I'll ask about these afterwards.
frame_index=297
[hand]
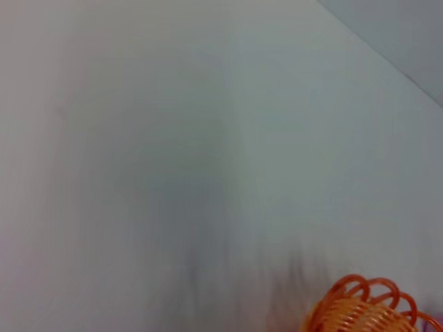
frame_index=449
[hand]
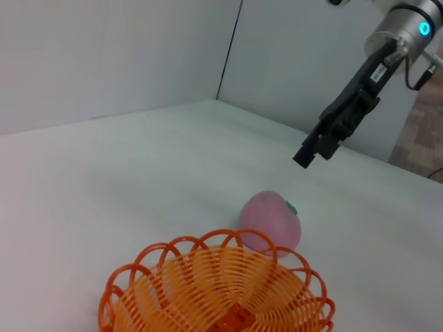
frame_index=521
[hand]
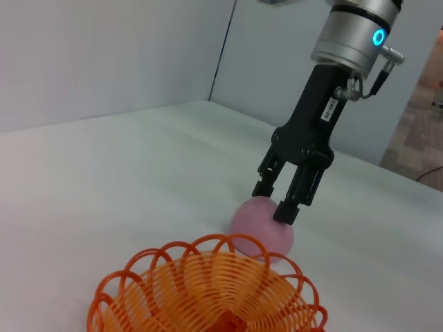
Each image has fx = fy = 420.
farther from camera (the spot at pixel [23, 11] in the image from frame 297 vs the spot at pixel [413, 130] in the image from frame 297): spot at pixel [413, 130] in the image from frame 297
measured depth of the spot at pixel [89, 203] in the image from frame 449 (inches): 16.0
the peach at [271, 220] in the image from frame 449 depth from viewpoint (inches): 15.1
